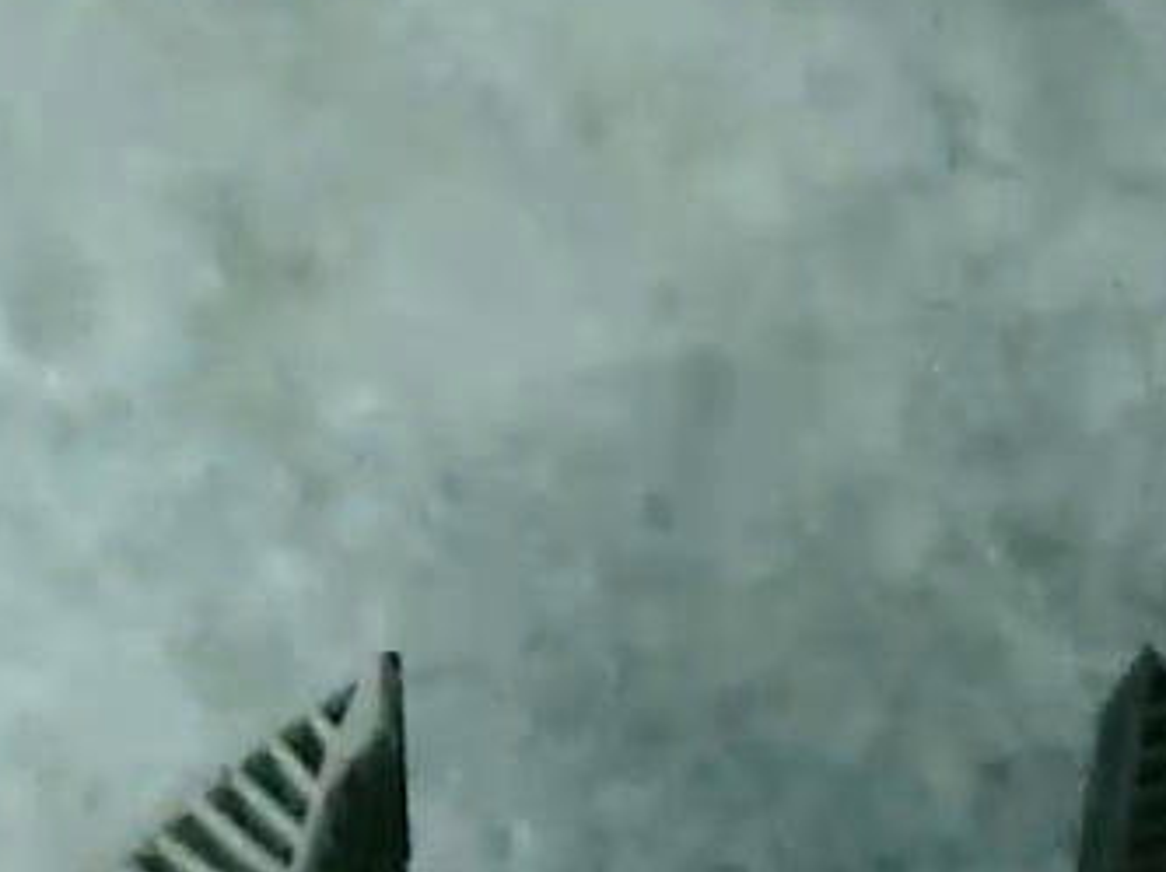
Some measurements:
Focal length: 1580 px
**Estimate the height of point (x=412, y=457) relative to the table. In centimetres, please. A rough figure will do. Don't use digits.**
Zero centimetres

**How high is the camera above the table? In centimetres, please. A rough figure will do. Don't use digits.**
Sixteen centimetres

